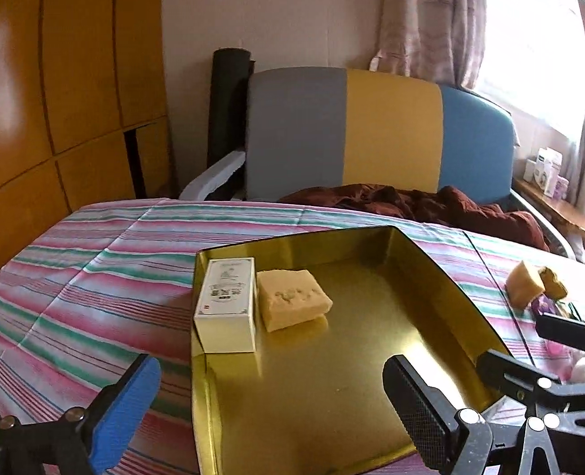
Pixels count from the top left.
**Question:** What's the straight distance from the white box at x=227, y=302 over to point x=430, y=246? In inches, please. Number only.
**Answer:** 14.5

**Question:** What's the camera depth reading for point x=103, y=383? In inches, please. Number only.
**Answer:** 7.9

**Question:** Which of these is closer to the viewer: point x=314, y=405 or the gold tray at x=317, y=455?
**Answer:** gold tray at x=317, y=455

